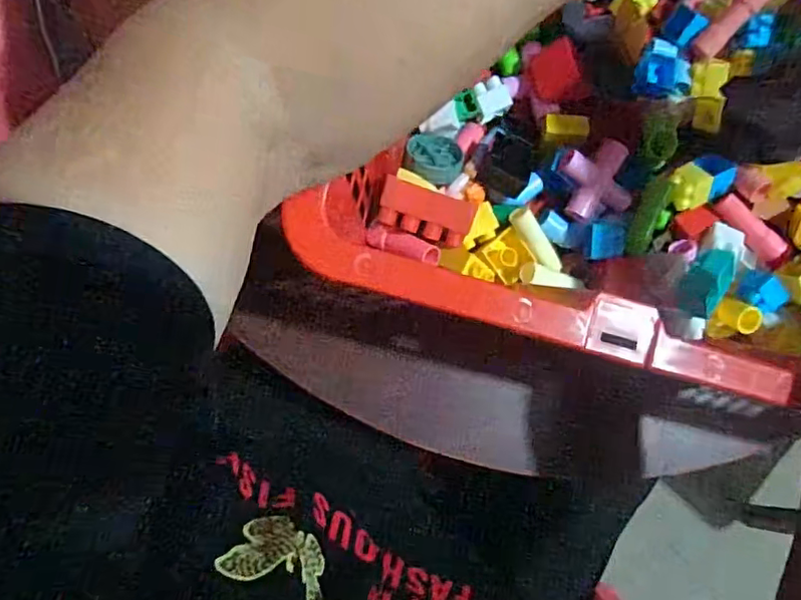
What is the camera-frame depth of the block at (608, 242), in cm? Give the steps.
Edge pixels: (605, 220), (605, 259)
Physical size across the view ≈ 2.7 cm
Size in pixels = 259 - 220 = 39 px
Focal length ≈ 570 px
Distance from the camera = focal length × physical size / size in pixels = 570 × 2.7 / 39 = 39.5 cm
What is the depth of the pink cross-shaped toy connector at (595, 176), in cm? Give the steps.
Edge pixels: (624, 145), (567, 215)
Physical size across the view ≈ 6.3 cm
Size in pixels = √((624 - 567)² + (215 - 145)²) = 90 px
Distance from the camera = focal length × physical size / size in pixels = 570 × 6.3 / 90 = 39.9 cm
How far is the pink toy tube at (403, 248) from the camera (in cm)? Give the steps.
Edge pixels: (366, 234), (440, 255)
Physical size across the view ≈ 4.9 cm
Size in pixels = √((440 - 366)² + (255 - 234)²) = 77 px
Distance from the camera = focal length × physical size / size in pixels = 570 × 4.9 / 77 = 36.3 cm
